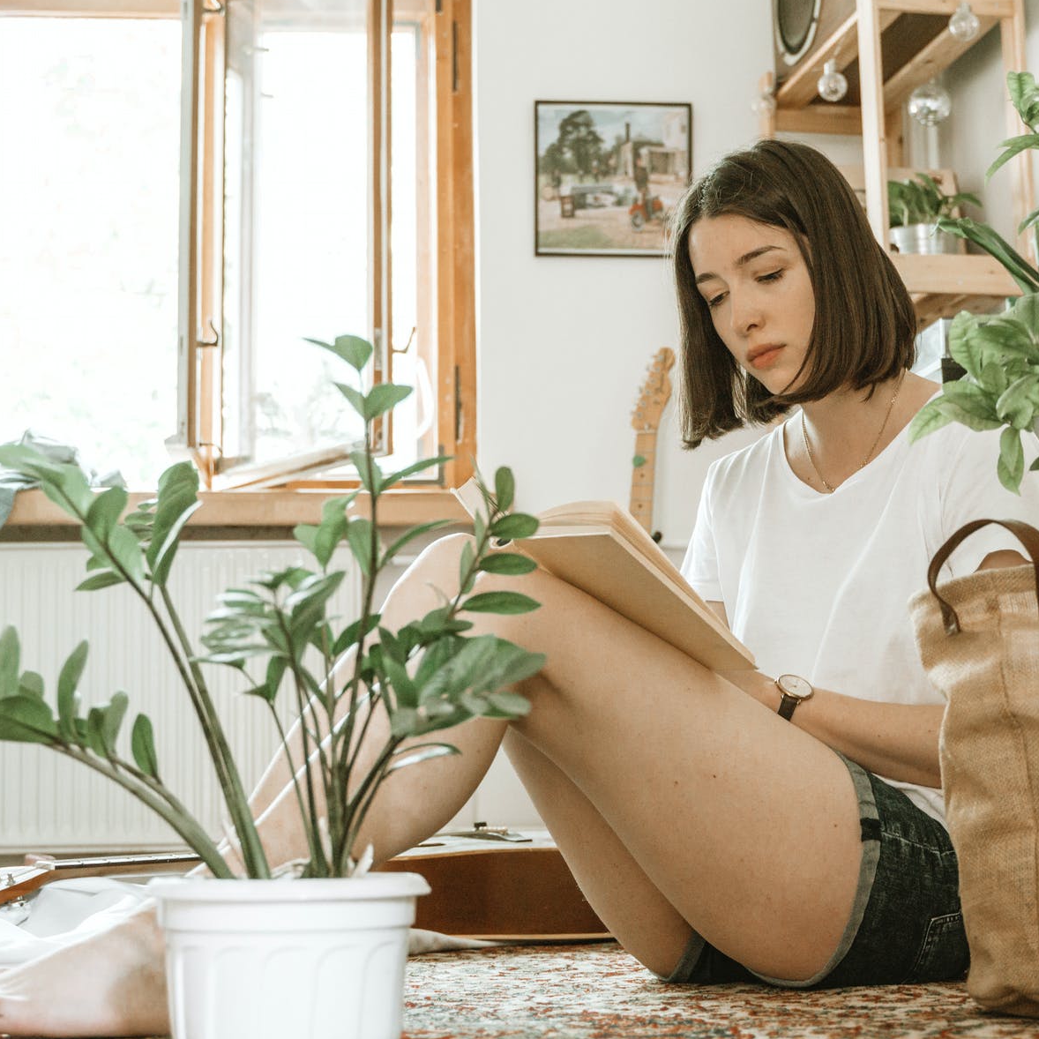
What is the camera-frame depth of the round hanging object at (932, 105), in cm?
274.6
